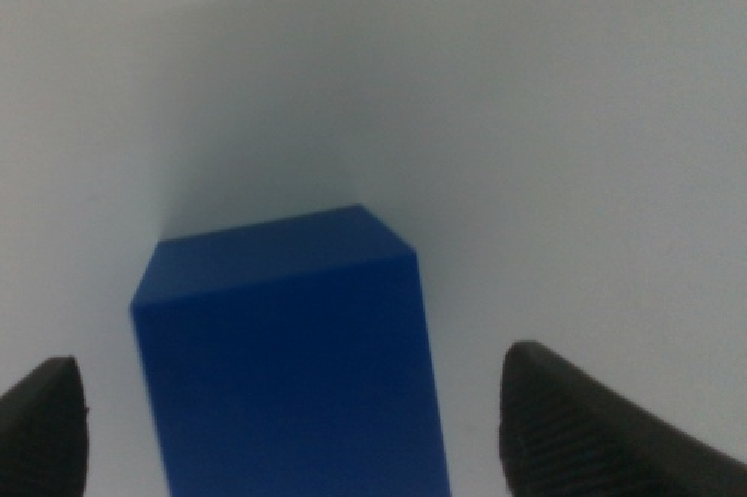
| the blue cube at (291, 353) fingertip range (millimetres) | 21 |
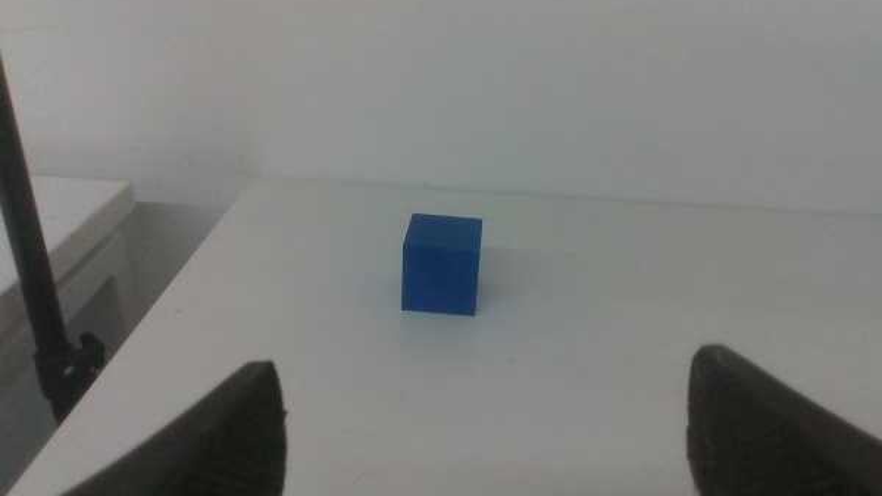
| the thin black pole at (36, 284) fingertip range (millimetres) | 426 |
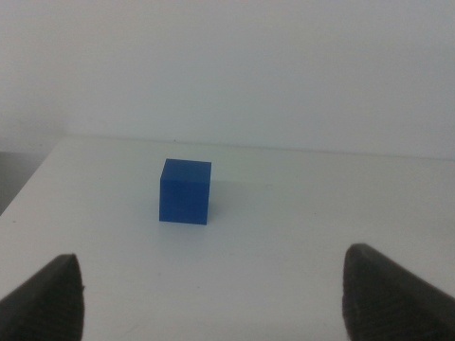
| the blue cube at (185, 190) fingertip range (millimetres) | 322 |
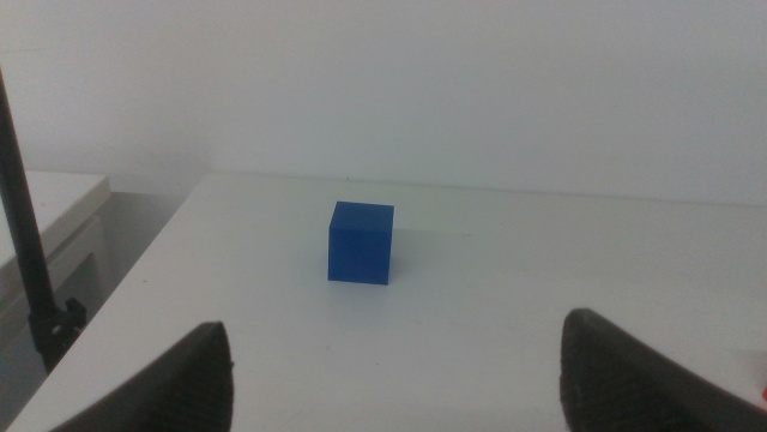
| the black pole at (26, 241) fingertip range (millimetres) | 425 |
